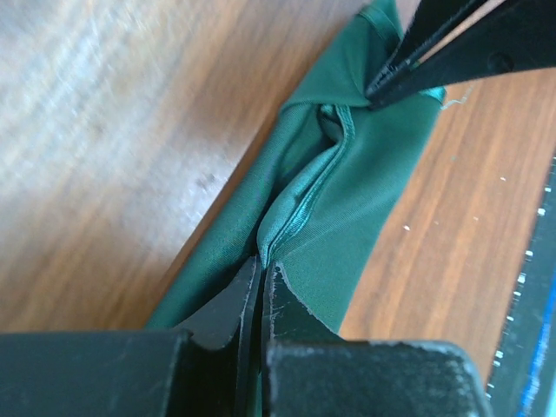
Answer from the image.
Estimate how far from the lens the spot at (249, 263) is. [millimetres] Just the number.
135
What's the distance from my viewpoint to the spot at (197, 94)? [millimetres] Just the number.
139
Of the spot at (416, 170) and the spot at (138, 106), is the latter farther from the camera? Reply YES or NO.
NO.
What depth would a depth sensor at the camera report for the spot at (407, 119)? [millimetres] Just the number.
183
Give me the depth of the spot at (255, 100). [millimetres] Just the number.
153
